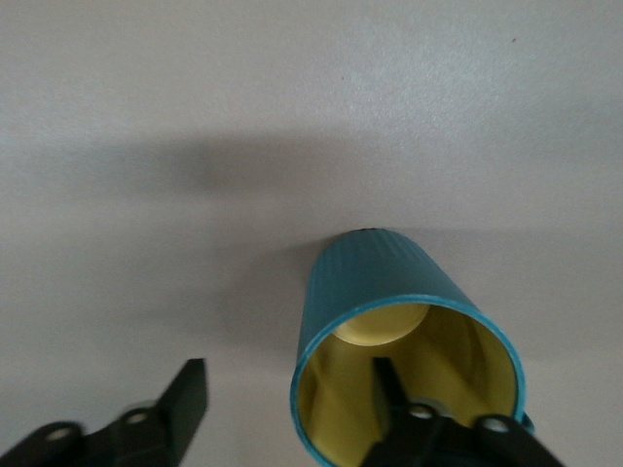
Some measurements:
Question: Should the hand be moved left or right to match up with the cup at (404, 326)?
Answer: From what I can see, right.

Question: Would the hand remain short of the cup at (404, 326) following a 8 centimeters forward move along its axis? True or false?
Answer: false

